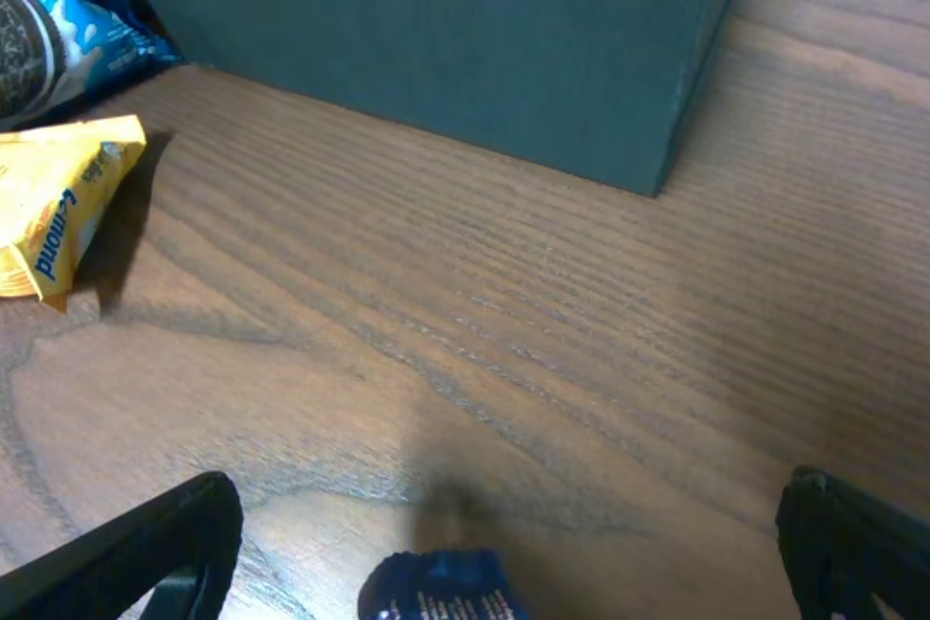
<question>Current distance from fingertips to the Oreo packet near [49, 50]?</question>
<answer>235 mm</answer>
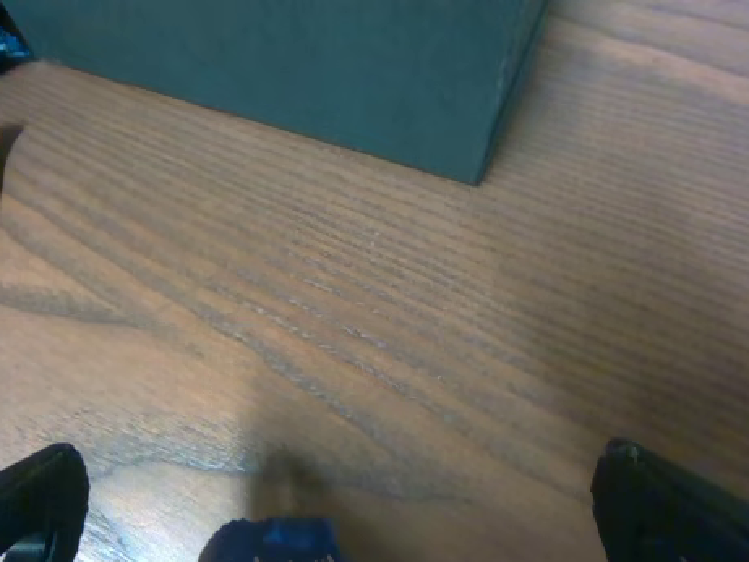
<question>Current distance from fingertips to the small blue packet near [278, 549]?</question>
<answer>36 mm</answer>
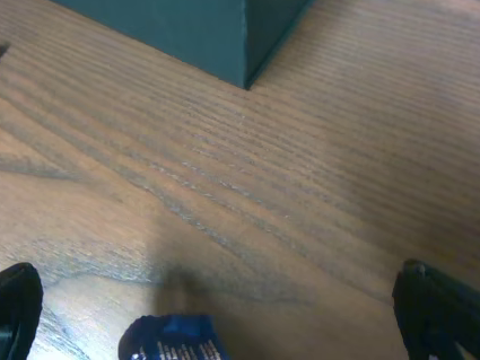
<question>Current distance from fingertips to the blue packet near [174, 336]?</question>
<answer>37 mm</answer>
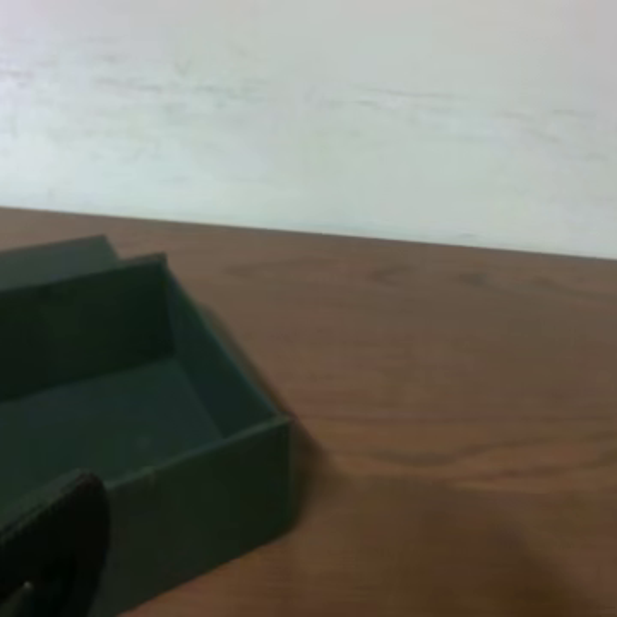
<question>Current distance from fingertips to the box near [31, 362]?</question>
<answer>329 mm</answer>
